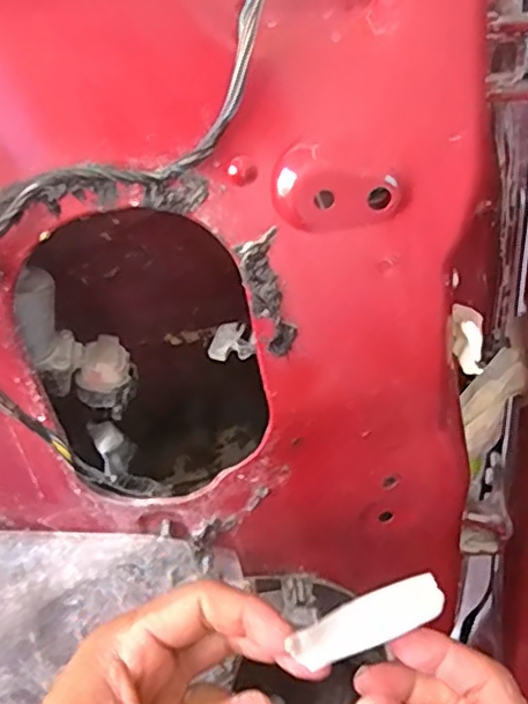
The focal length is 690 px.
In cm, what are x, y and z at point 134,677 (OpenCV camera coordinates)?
(-5.2, 13.2, 29.1)

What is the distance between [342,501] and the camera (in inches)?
14.53

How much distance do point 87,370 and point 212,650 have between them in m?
0.138

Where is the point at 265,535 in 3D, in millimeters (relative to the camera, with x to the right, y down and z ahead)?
(1, 100, 382)

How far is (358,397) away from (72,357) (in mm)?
137

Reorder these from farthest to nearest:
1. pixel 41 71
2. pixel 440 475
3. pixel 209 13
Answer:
pixel 440 475
pixel 41 71
pixel 209 13

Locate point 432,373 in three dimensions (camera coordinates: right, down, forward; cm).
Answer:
(7.9, 1.0, 31.9)

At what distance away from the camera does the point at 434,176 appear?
274 mm

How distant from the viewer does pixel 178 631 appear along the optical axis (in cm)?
29.9

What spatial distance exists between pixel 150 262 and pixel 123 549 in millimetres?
159

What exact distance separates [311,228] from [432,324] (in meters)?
0.073

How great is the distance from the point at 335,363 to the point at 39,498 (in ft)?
0.547

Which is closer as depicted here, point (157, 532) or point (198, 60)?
point (198, 60)

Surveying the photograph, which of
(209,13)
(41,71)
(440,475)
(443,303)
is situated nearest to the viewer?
(209,13)

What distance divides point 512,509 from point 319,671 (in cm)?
29.0

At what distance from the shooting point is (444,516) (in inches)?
15.21

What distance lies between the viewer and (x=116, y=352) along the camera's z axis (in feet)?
1.128

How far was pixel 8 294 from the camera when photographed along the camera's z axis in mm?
289

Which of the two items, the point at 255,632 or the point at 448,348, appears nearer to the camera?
the point at 255,632

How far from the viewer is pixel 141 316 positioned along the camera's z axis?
429 mm

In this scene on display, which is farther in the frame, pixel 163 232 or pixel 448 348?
pixel 163 232

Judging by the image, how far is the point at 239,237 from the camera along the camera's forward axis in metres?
0.278

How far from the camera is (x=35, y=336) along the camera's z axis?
31.8 centimetres
